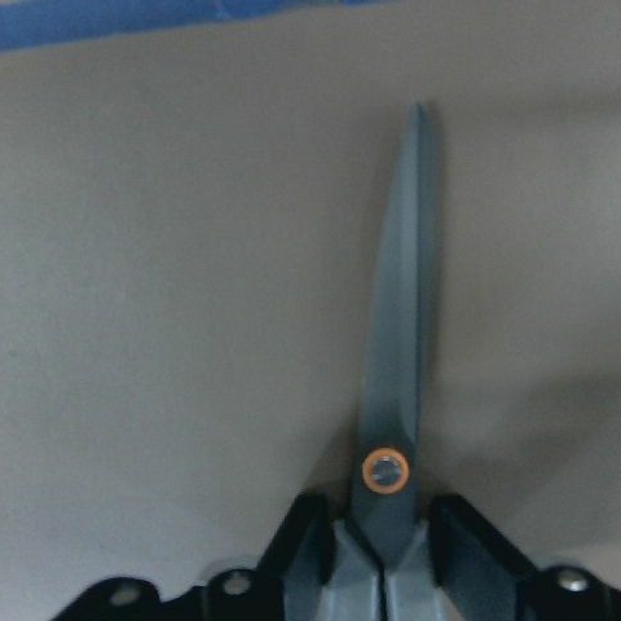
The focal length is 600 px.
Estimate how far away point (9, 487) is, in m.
0.152
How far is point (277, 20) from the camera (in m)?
0.129
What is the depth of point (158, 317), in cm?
14.2
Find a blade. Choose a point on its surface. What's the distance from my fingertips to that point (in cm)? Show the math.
Where the fingertips would meet: at (378, 527), depth ≈ 16.0 cm
Blade: at (390, 408), depth ≈ 14.0 cm
Ahead = object depth - fingertip depth = 14.0 - 16.0 = -2.0 cm
Right of the fingertips ≈ 0.1 cm
Down from the fingertips ≈ -3.5 cm
Distance = sqrt(ahead^2 + right^2 + down^2) = sqrt((-2.0)^2 + 0.1^2 + (-3.5)^2) = 4.0 cm
